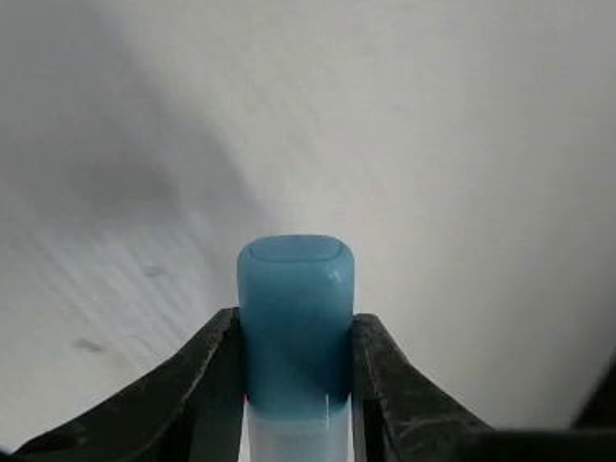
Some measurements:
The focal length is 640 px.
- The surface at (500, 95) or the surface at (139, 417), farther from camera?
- I think the surface at (500, 95).
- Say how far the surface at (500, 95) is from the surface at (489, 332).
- Around 9.4 cm, point to point.
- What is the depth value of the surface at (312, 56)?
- 18.4 cm from the camera.
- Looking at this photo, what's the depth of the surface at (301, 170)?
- About 19.7 cm from the camera.
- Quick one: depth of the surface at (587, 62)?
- Approximately 21.9 cm.
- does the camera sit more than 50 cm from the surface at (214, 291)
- No.
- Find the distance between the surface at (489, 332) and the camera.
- The depth is 25.1 cm.
